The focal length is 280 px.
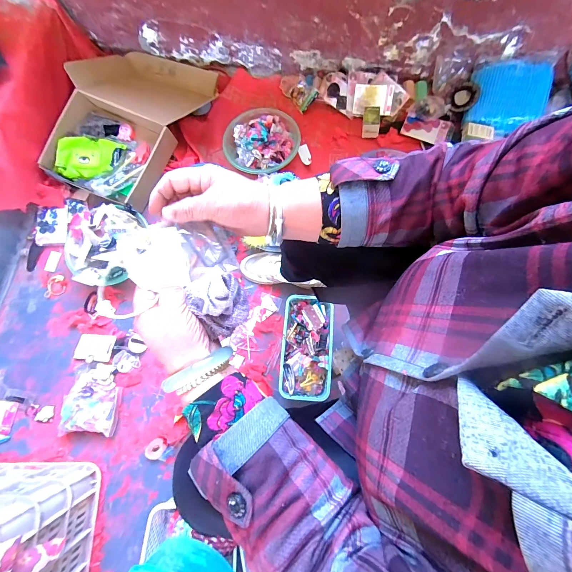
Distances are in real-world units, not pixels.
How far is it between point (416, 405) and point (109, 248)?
0.822 m

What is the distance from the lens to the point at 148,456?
70.9 cm

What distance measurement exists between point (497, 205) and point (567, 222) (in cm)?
7.6

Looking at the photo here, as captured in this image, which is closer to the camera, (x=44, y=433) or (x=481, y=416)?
(x=481, y=416)

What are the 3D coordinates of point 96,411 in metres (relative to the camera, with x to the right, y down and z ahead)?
(-0.478, 0.317, 0.712)

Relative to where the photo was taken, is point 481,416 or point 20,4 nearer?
point 481,416

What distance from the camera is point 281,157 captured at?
0.883 meters

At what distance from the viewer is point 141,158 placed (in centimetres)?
89.4

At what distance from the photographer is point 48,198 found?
886 mm

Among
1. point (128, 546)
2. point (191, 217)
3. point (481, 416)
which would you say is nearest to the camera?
point (481, 416)

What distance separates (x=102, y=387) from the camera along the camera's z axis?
726 millimetres

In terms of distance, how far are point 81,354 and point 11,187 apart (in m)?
0.542

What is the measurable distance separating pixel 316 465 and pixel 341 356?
11.30 inches

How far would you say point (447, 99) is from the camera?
926mm

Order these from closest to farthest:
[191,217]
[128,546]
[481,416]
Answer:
[481,416]
[191,217]
[128,546]

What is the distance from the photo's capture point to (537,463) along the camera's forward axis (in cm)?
10.8

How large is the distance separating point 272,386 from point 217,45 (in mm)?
1144

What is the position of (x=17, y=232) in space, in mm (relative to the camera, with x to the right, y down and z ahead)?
(-803, -159, 844)

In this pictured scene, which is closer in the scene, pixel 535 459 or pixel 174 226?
pixel 535 459

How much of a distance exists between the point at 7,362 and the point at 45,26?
1.023 m

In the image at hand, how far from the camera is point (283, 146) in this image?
0.900m

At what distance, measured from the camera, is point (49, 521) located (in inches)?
21.75

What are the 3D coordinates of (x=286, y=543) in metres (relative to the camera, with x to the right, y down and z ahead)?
(0.000, 0.205, 0.225)
